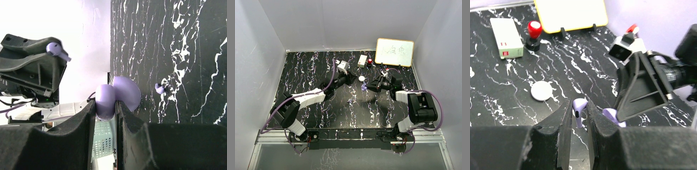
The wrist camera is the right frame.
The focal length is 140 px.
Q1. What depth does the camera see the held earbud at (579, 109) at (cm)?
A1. 13.8 cm

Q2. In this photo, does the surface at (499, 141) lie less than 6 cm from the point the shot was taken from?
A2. yes

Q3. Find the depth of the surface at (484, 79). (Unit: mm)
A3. 309 mm

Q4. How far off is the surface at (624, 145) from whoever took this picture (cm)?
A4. 3.2 cm

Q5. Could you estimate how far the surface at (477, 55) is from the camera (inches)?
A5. 13.0 in

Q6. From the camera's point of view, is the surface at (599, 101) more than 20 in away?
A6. no

